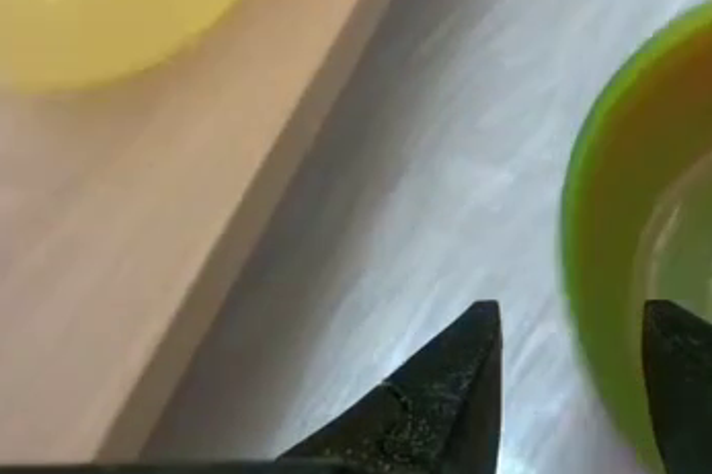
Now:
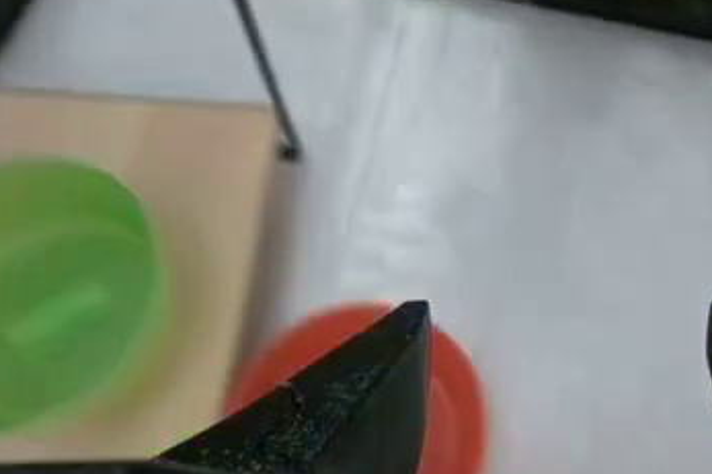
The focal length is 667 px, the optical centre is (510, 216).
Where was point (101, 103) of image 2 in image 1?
out of view
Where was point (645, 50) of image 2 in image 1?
out of view
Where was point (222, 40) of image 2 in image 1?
out of view
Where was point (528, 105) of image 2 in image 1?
out of view
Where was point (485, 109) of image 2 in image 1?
out of view
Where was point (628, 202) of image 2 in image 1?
out of view
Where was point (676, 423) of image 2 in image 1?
out of view
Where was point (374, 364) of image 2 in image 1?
on the gripper
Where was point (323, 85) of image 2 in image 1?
out of view
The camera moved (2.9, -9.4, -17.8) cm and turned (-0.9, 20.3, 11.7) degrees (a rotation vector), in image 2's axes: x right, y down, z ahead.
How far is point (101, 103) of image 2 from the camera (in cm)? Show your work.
Same point in image 1: out of view, so can't triangulate
Depth ~ 36.1 cm
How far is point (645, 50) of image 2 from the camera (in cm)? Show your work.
Same point in image 1: out of view, so can't triangulate
Depth ~ 47.9 cm
